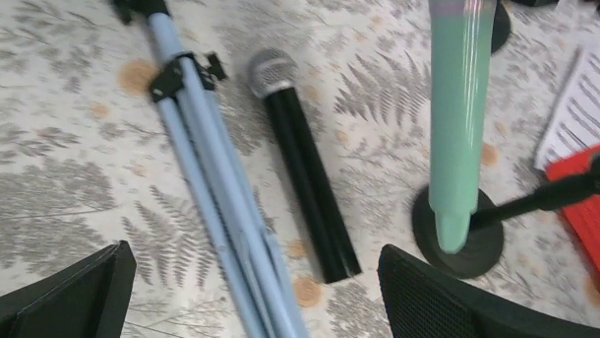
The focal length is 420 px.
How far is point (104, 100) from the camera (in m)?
0.387
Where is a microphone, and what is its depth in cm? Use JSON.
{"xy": [273, 70], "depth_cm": 39.6}
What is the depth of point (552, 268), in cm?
47.9
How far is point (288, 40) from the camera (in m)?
0.472
